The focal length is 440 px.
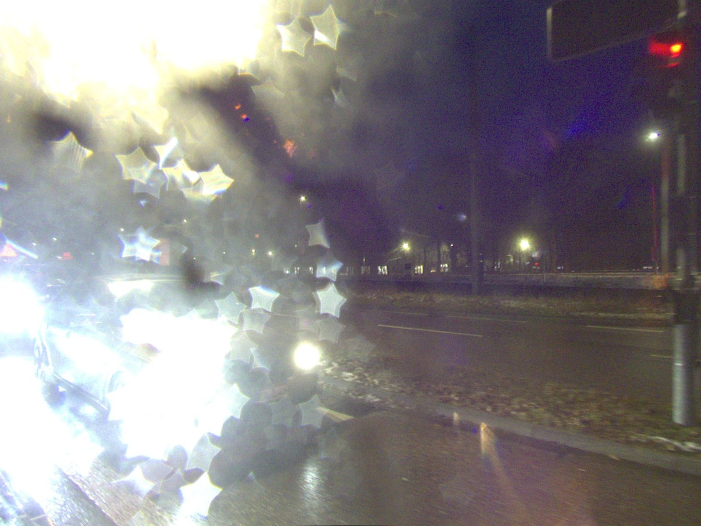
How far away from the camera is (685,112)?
11.5 ft

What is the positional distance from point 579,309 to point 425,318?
4.37 metres

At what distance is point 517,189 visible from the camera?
165ft

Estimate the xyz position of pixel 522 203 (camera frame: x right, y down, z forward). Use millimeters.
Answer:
(17734, -6001, 45058)

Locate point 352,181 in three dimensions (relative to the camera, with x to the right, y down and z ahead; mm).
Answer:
(393, -11809, 65031)

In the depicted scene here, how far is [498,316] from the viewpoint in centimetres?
1272

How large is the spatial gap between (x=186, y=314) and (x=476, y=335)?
6.36 meters

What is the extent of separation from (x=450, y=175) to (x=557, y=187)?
41.9ft

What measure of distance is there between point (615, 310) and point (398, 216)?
162 feet

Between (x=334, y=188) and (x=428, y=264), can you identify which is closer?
(x=428, y=264)

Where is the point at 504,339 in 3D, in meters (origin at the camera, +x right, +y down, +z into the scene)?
(3.16, 1.53, 8.96)

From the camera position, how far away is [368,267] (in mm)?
59265

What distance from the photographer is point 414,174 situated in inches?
2525

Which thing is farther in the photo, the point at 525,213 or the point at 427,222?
the point at 427,222

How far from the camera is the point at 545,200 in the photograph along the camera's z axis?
47435 millimetres

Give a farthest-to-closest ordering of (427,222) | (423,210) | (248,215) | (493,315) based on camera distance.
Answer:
1. (248,215)
2. (423,210)
3. (427,222)
4. (493,315)

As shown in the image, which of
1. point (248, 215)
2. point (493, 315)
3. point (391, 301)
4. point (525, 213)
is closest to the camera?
point (493, 315)

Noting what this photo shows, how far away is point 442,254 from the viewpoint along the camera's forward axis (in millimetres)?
52847

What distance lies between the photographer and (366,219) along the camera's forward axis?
209 ft

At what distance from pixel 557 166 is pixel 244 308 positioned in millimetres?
48396

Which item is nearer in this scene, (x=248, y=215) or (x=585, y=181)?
(x=585, y=181)

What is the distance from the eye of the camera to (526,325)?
38.2 ft

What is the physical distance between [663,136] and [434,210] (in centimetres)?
6028
